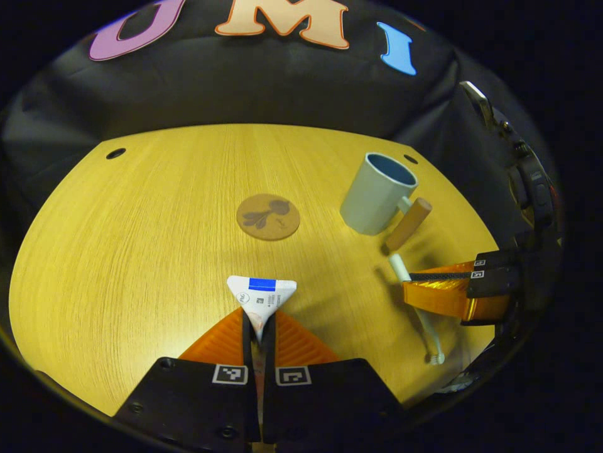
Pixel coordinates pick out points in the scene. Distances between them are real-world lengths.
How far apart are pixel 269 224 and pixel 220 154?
221 millimetres

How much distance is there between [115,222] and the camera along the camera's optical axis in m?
0.20

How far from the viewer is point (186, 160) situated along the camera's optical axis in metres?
0.32

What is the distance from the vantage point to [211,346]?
0.08 metres

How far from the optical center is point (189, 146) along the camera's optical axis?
0.36 m

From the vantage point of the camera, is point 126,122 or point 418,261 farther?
point 126,122

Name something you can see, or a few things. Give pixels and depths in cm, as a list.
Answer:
- cork coaster (268, 216): 26.9 cm
- toothpaste (261, 295): 12.5 cm
- round wooden desktop (125, 251): 17.7 cm

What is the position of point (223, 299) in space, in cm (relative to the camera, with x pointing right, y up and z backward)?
(-7.7, -8.5, -18.2)

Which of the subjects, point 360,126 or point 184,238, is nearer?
point 184,238

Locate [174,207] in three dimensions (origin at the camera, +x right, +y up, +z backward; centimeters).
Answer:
(-17.8, 3.1, -24.3)

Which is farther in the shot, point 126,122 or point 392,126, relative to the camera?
point 392,126

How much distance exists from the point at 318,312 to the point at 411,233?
147 mm

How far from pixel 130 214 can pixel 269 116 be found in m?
0.47

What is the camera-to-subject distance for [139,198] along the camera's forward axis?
0.24m

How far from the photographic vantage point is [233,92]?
15.39 inches

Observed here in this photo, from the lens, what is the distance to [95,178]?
234mm

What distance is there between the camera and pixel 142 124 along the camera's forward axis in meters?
0.36

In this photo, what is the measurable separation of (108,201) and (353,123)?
0.70 meters
